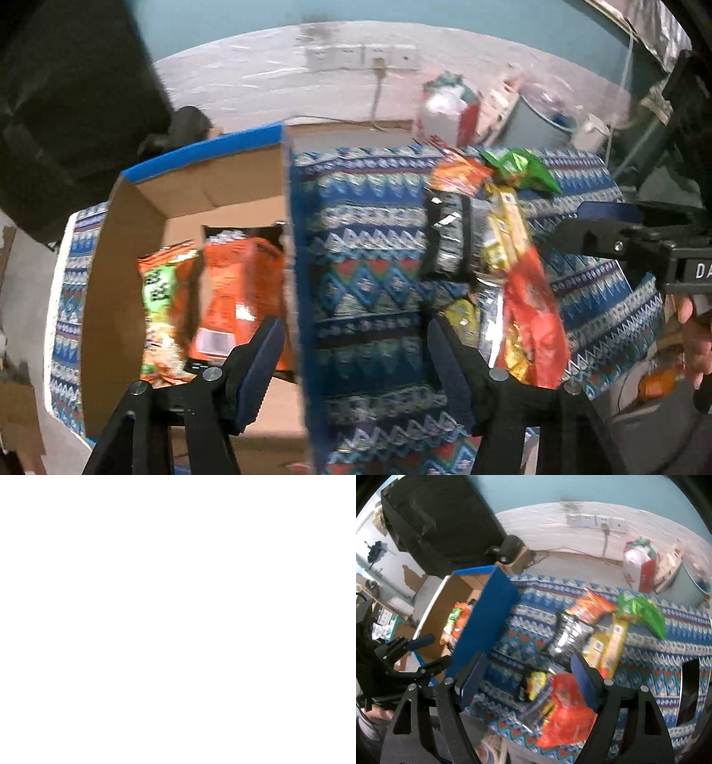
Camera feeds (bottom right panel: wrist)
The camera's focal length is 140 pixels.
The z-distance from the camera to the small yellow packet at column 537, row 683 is twenty-four centimetres.
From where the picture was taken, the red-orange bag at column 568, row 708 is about seventeen centimetres away.
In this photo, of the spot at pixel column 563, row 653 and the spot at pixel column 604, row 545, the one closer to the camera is the spot at pixel column 563, row 653.
